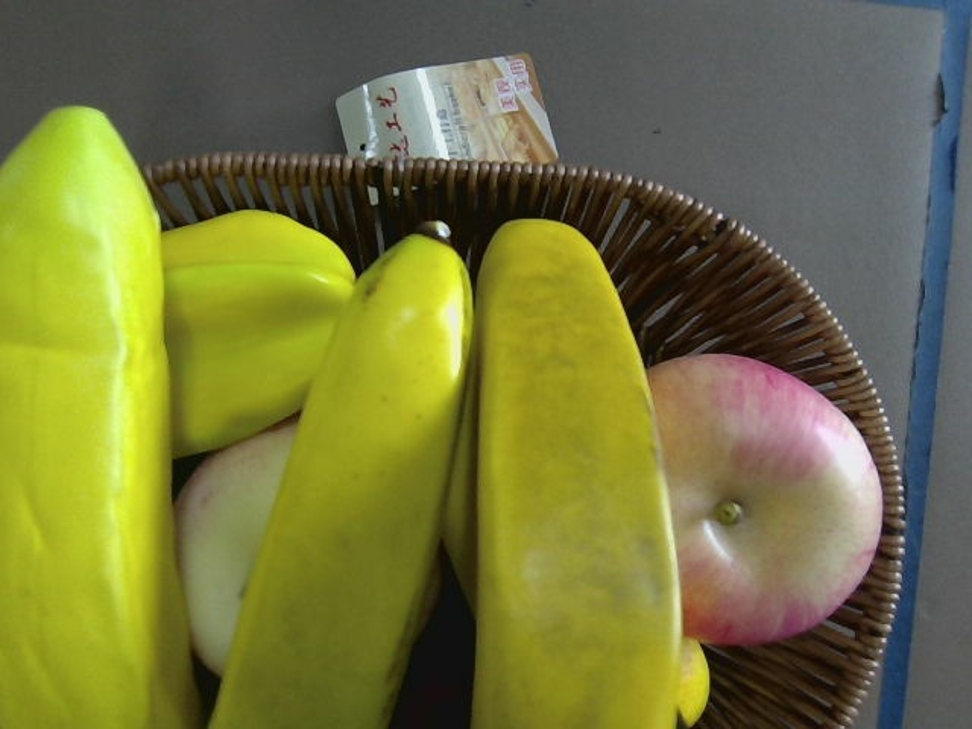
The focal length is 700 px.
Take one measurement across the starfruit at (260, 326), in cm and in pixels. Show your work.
Actual size ≈ 6.3 cm
Edges: (254, 212), (267, 427)
Size in pixels = √((267 − 254)² + (427 − 212)²) = 215 px
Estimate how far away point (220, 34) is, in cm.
24.8
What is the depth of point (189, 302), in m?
0.180
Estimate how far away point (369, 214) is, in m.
0.218
